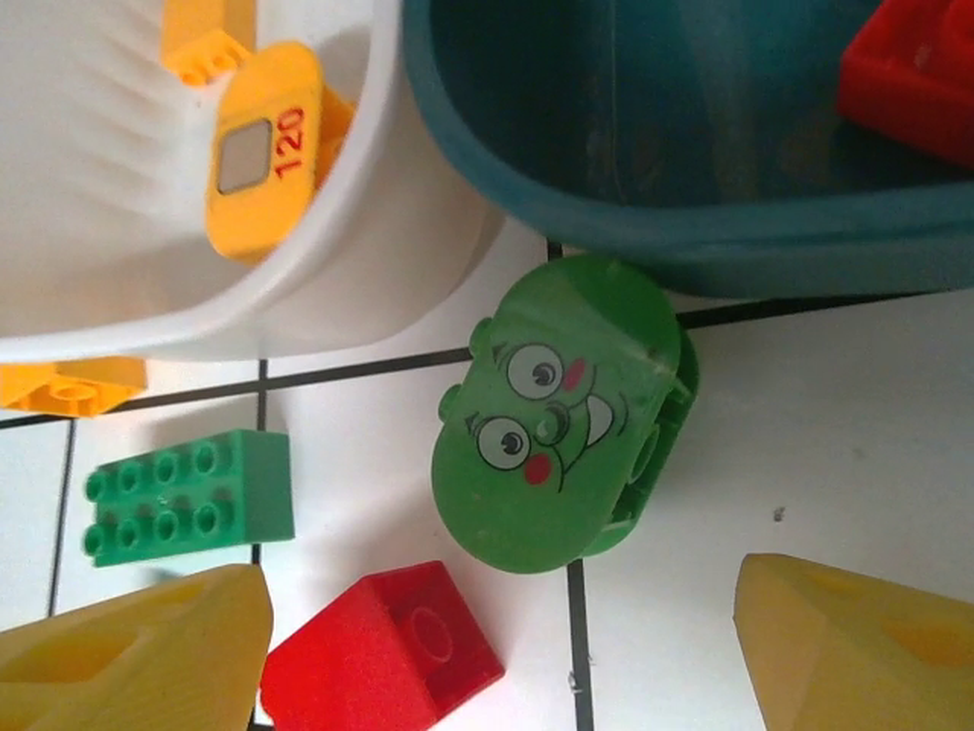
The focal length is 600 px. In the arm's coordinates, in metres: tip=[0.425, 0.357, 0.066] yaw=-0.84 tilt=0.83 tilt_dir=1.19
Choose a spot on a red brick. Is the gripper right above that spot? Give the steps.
Red brick: at (381, 648)
Going straight down, the gripper lands at: (589, 574)
Gap right in the image ≈ -0.035 m
Gap up in the image ≈ -0.014 m
Image right, in the arm's axes = (cos(yaw), sin(yaw)) = (cos(-0.84), sin(-0.84)) = (0.667, -0.745)
Image up, in the arm's axes = (-sin(yaw), cos(yaw)) = (0.745, 0.667)
Move = gap right × image right + gap up × image up = -0.035 × (0.667, -0.745) + (-0.014) × (0.745, 0.667) = (-0.034, 0.017) m
Goal = tip + move = (0.425, 0.357) + (-0.034, 0.017) = (0.391, 0.374) m
Length of the move = √((-0.034)² + 0.017²) = 0.038 m
Lined up (within 0.02 m)? 0.038 ≥ 0.02, so no
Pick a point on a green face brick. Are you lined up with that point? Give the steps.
Green face brick: at (556, 411)
Going straight down, the gripper lands at: (589, 574)
Gap right in the image ≈ 0.005 m, ignoring height (the point only appears left of the landing spot because of the viewpoint)
Gap up in the image ≈ 0.031 m
Image right, in the arm's axes = (cos(yaw), sin(yaw)) = (cos(-0.84), sin(-0.84)) = (0.667, -0.745)
Image up, in the arm's axes = (-sin(yaw), cos(yaw)) = (0.745, 0.667)
Move = gap right × image right + gap up × image up = 0.005 × (0.667, -0.745) + 0.031 × (0.745, 0.667) = (0.026, 0.017) m
Goal = tip + move = (0.425, 0.357) + (0.026, 0.017) = (0.451, 0.374) m
Length of the move = √(0.026² + 0.017²) = 0.031 m
Lined up (within 0.02 m)? 0.031 ≥ 0.02, so no
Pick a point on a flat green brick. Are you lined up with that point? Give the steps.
Flat green brick: at (186, 495)
Going straight down, the gripper lands at: (589, 574)
Gap right in the image ≈ -0.111 m
Gap up in the image ≈ 0.020 m
Image right, in the arm's axes = (cos(yaw), sin(yaw)) = (cos(-0.84), sin(-0.84)) = (0.667, -0.745)
Image up, in the arm's axes = (-sin(yaw), cos(yaw)) = (0.745, 0.667)
Move = gap right × image right + gap up × image up = -0.111 × (0.667, -0.745) + 0.020 × (0.745, 0.667) = (-0.059, 0.096) m
Goal = tip + move = (0.425, 0.357) + (-0.059, 0.096) = (0.366, 0.453) m
Length of the move = √((-0.059)² + 0.096²) = 0.113 m
Lined up (within 0.02 m)? 0.113 ≥ 0.02, so no
